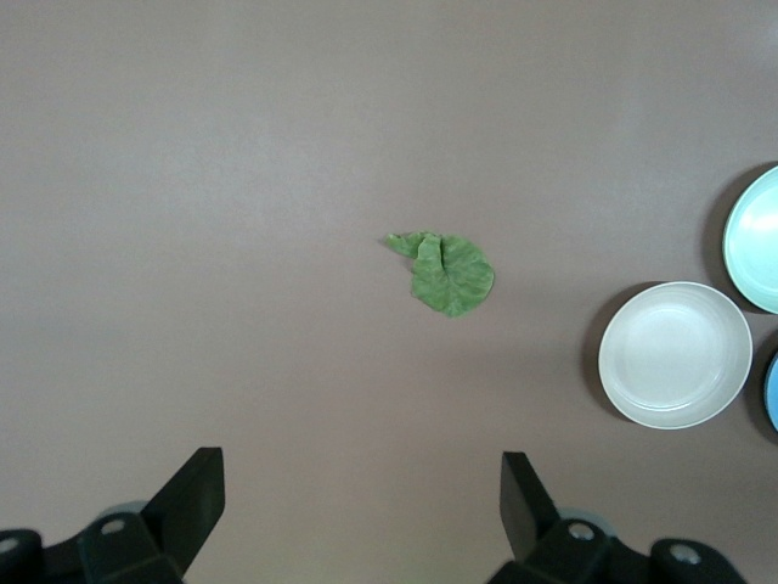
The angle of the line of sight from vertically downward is 7°.
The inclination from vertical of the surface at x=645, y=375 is 89°.
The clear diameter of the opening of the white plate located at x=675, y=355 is 0.184 m.
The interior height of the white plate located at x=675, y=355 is 0.015 m.
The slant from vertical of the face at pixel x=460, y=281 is 86°.
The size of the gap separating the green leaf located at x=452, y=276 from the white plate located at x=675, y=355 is 0.160 m.
